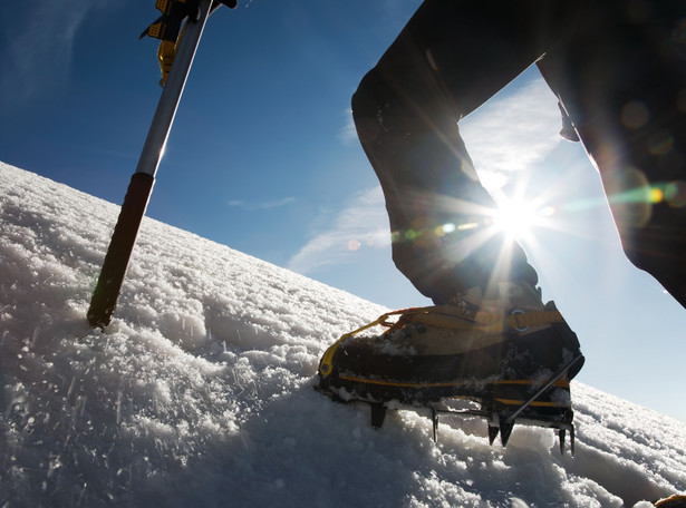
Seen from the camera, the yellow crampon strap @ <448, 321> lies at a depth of 563 mm.
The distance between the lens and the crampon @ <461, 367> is 539 mm.
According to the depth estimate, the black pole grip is 525 mm from the camera.
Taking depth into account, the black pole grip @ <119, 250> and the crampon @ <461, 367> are 422 mm apart.
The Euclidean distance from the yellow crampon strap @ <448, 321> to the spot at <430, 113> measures 292 mm.
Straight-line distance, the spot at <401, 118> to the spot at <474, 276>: 242 mm.
